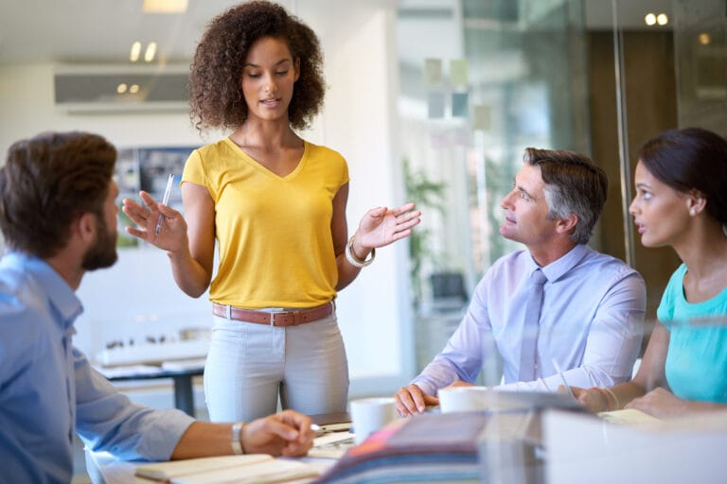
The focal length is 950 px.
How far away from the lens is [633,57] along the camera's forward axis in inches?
202

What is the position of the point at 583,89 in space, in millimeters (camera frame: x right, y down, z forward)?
(1289, -895, 5543)

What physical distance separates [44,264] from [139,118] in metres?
4.20

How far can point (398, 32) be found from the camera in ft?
21.9

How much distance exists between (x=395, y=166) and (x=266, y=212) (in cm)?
419

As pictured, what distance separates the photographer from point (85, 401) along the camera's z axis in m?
1.65

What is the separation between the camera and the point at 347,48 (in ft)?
20.1

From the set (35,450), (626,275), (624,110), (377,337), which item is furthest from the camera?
(377,337)

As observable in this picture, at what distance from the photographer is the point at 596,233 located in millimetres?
5293

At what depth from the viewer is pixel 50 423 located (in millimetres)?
1414

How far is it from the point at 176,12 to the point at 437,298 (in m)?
2.78

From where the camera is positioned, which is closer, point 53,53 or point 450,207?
point 53,53

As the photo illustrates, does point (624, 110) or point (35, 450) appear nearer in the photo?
point (35, 450)

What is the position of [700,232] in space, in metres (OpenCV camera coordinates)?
(0.73, -0.02, 2.05)

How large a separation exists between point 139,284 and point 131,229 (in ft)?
12.4

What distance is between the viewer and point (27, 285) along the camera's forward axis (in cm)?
140

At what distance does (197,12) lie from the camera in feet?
18.2

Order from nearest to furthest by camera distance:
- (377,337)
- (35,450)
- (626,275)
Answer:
(35,450), (626,275), (377,337)

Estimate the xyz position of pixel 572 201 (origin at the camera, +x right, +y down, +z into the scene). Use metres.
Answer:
(0.55, -0.11, 2.47)

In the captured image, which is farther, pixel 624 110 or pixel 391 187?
pixel 391 187

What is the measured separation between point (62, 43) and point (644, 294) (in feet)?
13.3

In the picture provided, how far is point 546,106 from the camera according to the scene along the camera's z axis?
19.1 ft

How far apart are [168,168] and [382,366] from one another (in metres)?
2.01
